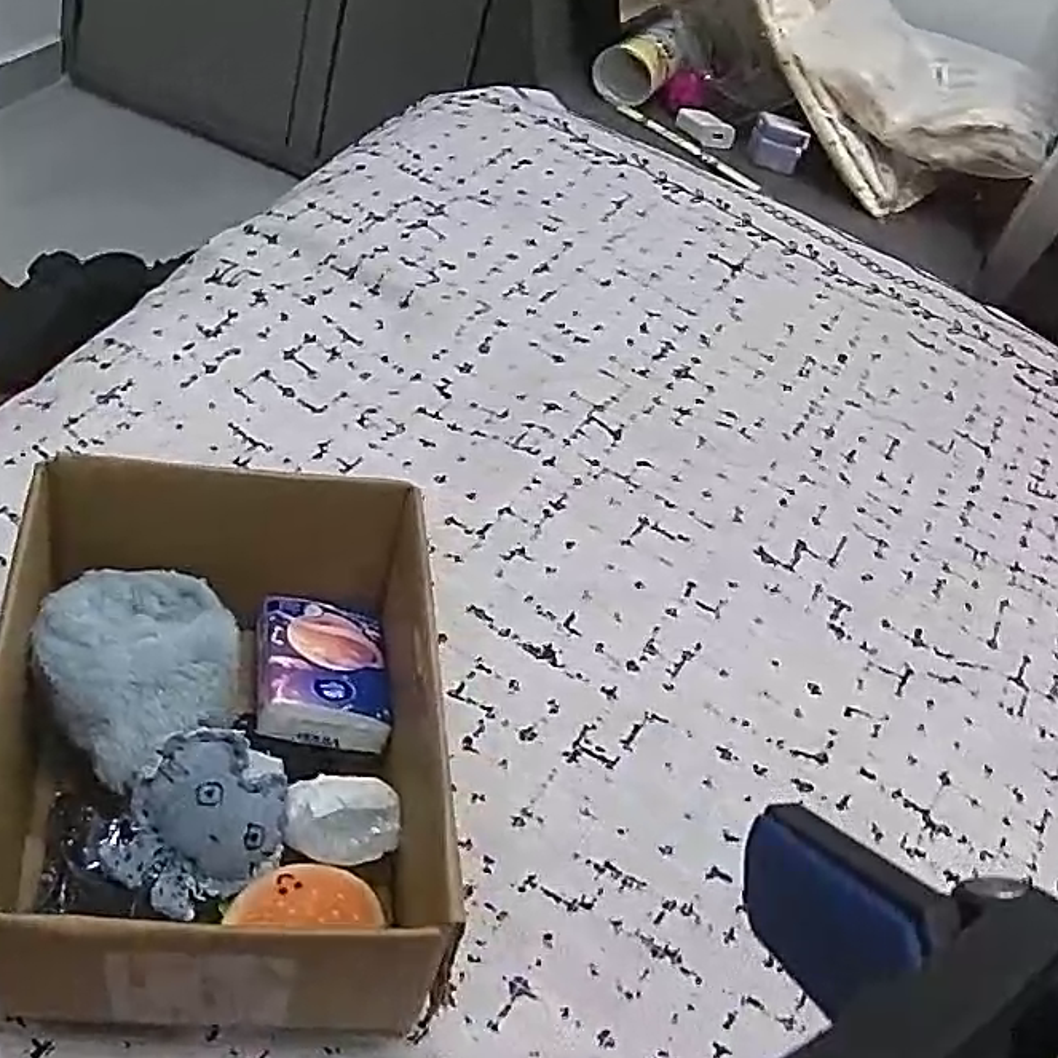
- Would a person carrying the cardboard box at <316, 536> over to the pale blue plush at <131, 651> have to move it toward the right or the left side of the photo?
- Left
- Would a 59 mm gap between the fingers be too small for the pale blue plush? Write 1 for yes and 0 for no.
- 1
